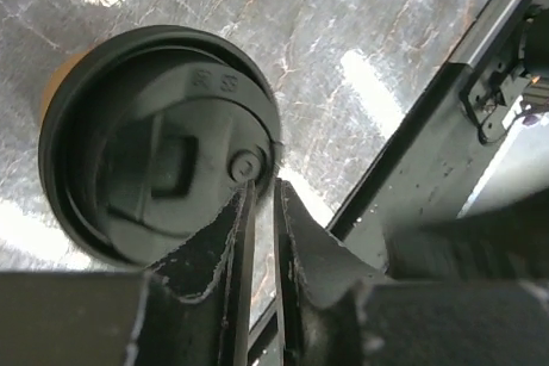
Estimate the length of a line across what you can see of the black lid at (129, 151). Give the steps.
True span ≈ 8.3 cm
Endpoints: (49, 200), (260, 72)
Span in pixels = sqrt((260 - 49)^2 + (200 - 72)^2) = 247 px
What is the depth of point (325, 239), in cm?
9.6
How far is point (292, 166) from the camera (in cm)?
32.0
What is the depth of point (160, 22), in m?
0.244
